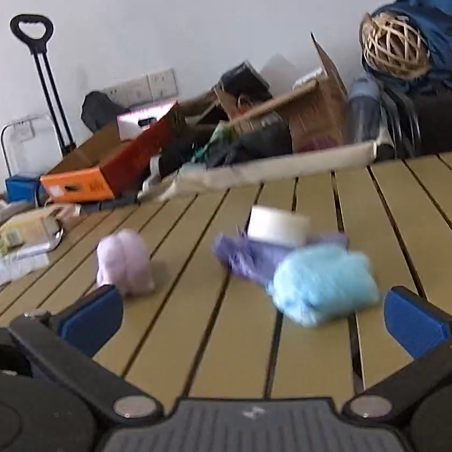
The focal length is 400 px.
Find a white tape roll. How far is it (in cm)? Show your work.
Pixel: (279, 225)
Edges: (249, 221), (310, 232)
Apparent size = √((310 − 249)² + (232 − 221)²) = 62 px
Real size ≈ 6.2 cm
Distance = focal length × real size / apparent size = 400 × 6.2 / 62 = 40.0 cm
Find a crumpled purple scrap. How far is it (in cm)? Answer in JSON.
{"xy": [249, 256], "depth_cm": 39.9}
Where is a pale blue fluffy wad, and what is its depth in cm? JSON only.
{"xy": [324, 283], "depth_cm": 30.1}
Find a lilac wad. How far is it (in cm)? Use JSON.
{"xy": [125, 261], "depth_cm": 38.8}
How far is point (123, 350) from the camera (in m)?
0.319
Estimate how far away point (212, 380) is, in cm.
26.8
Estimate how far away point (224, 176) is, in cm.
73.1
